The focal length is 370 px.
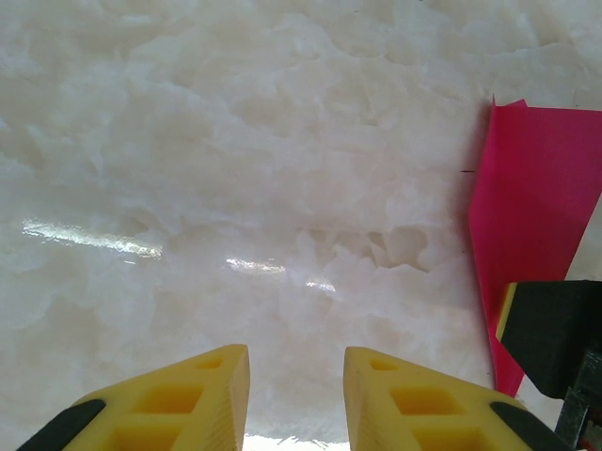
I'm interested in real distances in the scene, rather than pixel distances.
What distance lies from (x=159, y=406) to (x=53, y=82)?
0.585 feet

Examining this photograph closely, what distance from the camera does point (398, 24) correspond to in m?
0.23

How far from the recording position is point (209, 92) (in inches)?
7.83

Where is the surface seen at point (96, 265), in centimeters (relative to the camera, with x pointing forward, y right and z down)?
(18.2, -9.8, 1.8)

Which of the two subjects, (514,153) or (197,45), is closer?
(197,45)

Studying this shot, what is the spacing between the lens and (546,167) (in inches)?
9.70

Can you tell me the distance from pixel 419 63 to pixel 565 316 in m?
0.17

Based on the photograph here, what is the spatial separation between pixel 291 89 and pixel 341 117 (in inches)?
1.33

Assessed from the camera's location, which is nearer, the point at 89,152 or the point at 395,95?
the point at 89,152

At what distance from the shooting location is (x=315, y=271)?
0.687 ft

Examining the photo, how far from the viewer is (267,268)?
20.3cm

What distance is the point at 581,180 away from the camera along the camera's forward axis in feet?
0.81

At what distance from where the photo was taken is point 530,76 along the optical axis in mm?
255

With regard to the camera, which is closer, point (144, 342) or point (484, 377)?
point (144, 342)

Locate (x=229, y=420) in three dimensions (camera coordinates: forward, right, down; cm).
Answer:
(7.1, -1.3, 3.7)

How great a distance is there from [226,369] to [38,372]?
0.15 m

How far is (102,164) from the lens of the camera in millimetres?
184

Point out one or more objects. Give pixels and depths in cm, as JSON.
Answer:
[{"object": "paper plane", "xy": [530, 216], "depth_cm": 24.7}]
